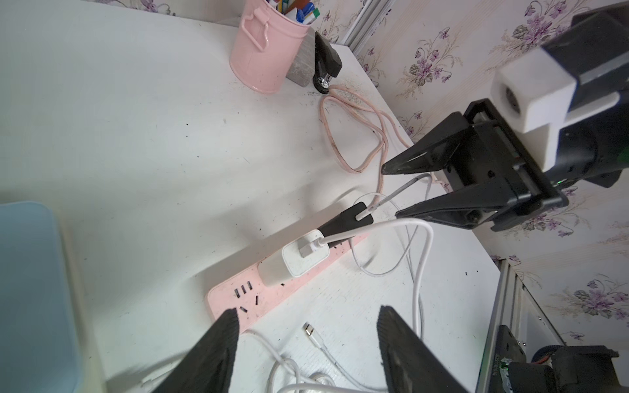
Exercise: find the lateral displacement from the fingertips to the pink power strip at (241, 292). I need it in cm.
6.3 centimetres left.
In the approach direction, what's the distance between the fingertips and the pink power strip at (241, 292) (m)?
I'd say 0.079 metres.
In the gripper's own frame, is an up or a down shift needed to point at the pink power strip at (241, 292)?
Go down.
